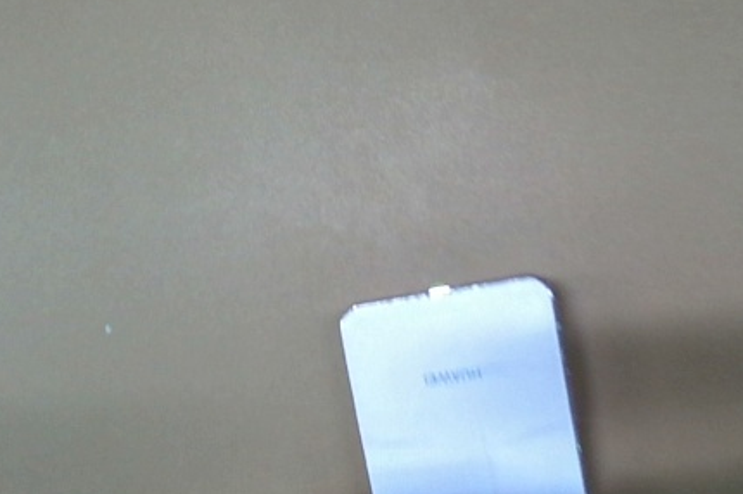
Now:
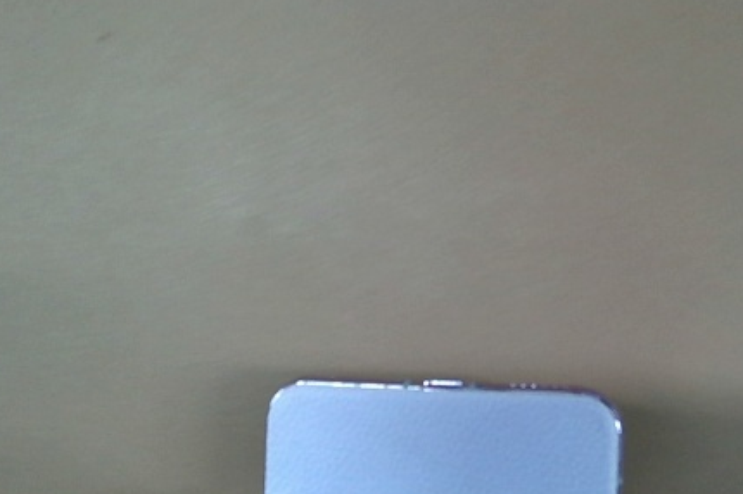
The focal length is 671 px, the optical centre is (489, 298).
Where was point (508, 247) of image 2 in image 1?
[682, 10]
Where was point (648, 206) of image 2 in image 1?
out of view
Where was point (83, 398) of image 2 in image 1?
[412, 218]
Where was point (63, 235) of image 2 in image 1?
[363, 111]
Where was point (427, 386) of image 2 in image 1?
moved
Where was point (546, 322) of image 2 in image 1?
[728, 56]
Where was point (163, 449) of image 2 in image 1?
[477, 237]
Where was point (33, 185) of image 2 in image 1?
[333, 83]
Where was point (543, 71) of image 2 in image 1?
out of view
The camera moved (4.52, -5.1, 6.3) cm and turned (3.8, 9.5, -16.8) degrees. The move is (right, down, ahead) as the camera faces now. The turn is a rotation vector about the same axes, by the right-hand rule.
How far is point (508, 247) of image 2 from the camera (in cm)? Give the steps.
Same point in image 1: (682, 10)
Lens distortion: small
With the camera's turn undone = (682, 10) rotated by (-3.8, -9.5, 16.8) degrees = (628, 119)
Disparity in y = 119 - 247 = -128 px
Pixels from centre = 119 - 298 = -179 px
Depth = (focal length * move down - pixels from centre * move ahead) / disparity = (671 * (-5.1) - (-179) * 6.3) / (-128) = (-3422.1 - (-1127.7)) / (-128) = -2294.4 / (-128) = 17.9 cm
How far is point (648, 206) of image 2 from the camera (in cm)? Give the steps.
Same point in image 1: out of view, so can't triangulate
Depth ~ 17.8 cm
